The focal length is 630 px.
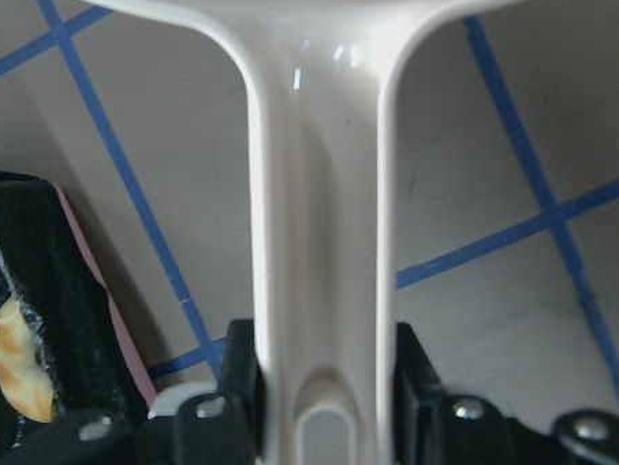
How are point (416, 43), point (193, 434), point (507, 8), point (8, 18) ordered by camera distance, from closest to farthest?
point (193, 434), point (416, 43), point (507, 8), point (8, 18)

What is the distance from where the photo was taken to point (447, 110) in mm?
384

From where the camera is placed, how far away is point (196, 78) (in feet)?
1.299

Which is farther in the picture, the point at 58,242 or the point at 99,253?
the point at 99,253

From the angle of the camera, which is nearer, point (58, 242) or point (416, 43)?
point (416, 43)

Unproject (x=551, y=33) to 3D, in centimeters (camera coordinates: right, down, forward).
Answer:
(13.9, -11.5, 37.1)

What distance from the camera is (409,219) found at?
39.6 cm

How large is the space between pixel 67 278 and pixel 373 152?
29.3 cm

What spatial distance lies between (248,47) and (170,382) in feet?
1.100

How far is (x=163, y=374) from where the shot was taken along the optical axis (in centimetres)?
42.9

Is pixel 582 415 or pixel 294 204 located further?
pixel 294 204

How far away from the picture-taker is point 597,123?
376mm

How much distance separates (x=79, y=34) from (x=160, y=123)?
0.257 feet

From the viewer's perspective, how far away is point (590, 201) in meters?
0.383

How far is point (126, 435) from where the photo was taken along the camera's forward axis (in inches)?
3.99

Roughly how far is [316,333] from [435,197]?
26.4cm

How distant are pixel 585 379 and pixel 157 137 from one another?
30.7 centimetres

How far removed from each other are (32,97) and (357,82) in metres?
0.338

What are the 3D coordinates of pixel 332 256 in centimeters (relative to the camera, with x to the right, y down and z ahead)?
(0.5, 0.5, 14.1)

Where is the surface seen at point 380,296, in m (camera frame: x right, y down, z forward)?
(0.015, 0.013, 0.135)

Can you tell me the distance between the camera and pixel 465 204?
0.391 meters

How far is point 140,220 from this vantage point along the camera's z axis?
0.416m

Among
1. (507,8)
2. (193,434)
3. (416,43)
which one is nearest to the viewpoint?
(193,434)
